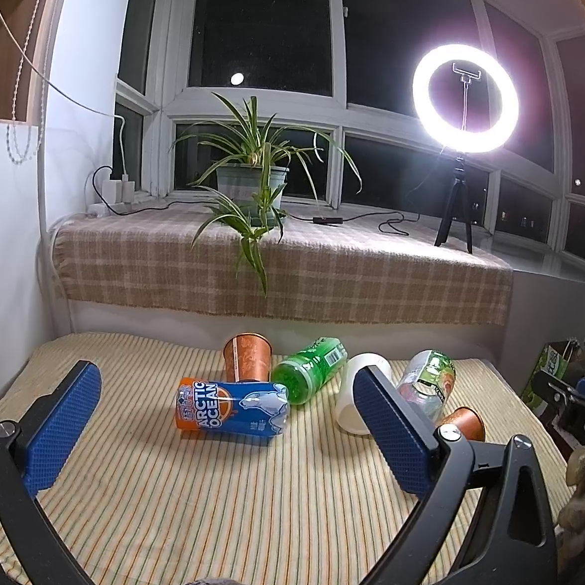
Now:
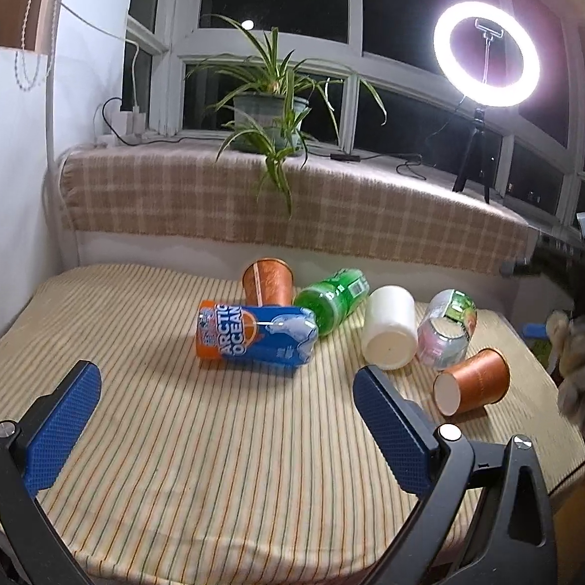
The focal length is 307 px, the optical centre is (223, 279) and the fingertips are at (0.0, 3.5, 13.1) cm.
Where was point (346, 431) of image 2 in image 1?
[316, 494]
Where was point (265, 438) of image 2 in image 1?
[237, 503]
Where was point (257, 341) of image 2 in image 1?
[232, 416]
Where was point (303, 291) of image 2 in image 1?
[280, 364]
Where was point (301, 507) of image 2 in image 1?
[268, 564]
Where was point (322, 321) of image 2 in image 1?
[297, 392]
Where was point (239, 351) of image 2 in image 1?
[215, 424]
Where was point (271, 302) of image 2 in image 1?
[247, 377]
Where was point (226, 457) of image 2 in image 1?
[201, 519]
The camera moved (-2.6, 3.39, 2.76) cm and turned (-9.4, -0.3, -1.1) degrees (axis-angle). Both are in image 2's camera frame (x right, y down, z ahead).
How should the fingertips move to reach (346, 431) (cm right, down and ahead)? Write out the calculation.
Same point in image 1: (316, 494)
Lens distortion: large, but it mostly cancels out here
With the camera's turn undone = (316, 494) rotated by (9.4, 0.3, 1.1) degrees = (306, 428)
Disparity in x = 306 - 346 = -40 px
Pixels from centre = 306 - 223 = 83 px
Depth = (focal length * move right - pixels from centre * move ahead) / disparity = (307 * (-2.6) - 83 * 2.76) / (-40) = (-798.2 - 229.08) / (-40) = -1027.28 / (-40) = 25.7 cm
Right of the camera ~ 12.1 cm
Down from the camera ~ 14.8 cm
Offset = (right, down, depth) - fingertips = (12.1, 14.8, 25.7) - (0.0, 3.5, 13.1) = (12.1, 11.3, 12.6) cm
Between the fingers? no
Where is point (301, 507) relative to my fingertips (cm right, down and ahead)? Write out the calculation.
Same point in image 1: (268, 564)
Lens distortion: too large to triangulate
Depth by eye ~ 18.7 cm
Right of the camera ~ 6.2 cm
Down from the camera ~ 18.0 cm
Offset = (right, down, depth) - fingertips = (6.2, 18.0, 18.7) - (0.0, 3.5, 13.1) = (6.2, 14.5, 5.6) cm
Between the fingers? no
